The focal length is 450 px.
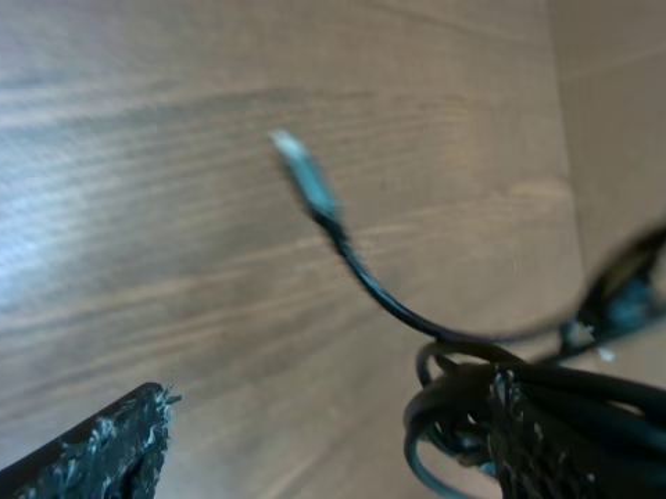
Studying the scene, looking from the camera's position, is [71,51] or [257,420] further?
[257,420]

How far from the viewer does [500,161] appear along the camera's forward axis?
588mm

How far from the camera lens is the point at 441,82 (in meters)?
0.500

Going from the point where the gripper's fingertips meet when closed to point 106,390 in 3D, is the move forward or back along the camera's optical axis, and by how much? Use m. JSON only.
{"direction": "forward", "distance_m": 0.152}

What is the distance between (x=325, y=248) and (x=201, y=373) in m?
0.137

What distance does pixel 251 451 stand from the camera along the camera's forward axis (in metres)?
0.308

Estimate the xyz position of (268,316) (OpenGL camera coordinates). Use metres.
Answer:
(-0.046, -0.048, -0.324)

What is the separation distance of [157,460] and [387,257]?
33.9 centimetres

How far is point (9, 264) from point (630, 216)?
811mm

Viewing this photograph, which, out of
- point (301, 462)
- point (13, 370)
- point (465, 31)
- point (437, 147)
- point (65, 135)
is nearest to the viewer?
point (13, 370)

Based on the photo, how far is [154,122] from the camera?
27.5 centimetres

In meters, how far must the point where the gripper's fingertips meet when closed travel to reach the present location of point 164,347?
0.205

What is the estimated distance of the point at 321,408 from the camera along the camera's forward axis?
0.352m

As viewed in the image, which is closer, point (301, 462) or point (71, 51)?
point (71, 51)

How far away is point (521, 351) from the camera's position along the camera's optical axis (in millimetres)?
596

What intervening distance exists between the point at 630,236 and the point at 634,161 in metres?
0.120

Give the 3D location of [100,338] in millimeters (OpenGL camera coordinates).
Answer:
(-127, -49, -247)

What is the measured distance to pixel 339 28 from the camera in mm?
393

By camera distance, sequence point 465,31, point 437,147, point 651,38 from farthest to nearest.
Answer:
point 651,38 → point 465,31 → point 437,147

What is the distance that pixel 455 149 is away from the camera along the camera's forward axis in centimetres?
51.3

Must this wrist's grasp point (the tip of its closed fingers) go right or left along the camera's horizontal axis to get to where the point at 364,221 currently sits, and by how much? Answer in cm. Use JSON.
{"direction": "right", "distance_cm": 2.8}

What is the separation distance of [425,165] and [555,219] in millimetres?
353

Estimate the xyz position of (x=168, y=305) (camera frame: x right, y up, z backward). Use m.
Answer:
(-0.100, -0.034, -0.274)

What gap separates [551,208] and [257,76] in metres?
0.544

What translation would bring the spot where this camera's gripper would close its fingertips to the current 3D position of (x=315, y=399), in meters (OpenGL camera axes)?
(-0.013, -0.083, -0.254)

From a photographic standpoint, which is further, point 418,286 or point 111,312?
point 418,286

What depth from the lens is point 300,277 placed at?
34.6 cm
